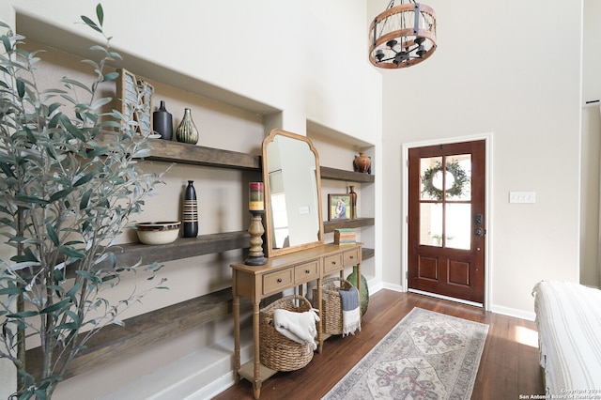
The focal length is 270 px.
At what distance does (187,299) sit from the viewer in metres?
1.94

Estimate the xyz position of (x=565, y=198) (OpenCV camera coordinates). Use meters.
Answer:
(2.76, -0.01, 2.76)

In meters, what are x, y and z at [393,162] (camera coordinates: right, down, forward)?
(1.36, -0.54, 3.88)

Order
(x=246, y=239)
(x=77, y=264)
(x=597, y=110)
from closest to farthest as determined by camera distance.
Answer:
1. (x=77, y=264)
2. (x=246, y=239)
3. (x=597, y=110)

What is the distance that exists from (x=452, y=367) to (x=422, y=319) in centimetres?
83

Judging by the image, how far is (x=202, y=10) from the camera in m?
1.77

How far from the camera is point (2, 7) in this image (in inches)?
43.6

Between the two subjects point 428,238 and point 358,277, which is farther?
point 428,238

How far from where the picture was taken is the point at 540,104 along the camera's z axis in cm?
288

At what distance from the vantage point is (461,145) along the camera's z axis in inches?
131

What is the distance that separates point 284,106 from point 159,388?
2232 mm

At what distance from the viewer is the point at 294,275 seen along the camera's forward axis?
6.72 feet

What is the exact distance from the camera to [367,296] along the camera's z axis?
298 cm

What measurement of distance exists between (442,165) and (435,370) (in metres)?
2.41

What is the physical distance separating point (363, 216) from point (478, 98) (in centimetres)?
205

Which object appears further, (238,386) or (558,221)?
(558,221)

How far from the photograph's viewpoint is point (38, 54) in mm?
1383

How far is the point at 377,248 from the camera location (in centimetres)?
389

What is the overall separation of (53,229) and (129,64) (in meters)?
1.21

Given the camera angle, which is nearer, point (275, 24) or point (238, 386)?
point (238, 386)

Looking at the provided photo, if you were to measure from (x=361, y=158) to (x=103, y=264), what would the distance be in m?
3.12

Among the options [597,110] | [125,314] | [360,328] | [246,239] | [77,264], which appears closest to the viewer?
[77,264]

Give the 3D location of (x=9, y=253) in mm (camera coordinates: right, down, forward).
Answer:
(-1227, 228, 1120)
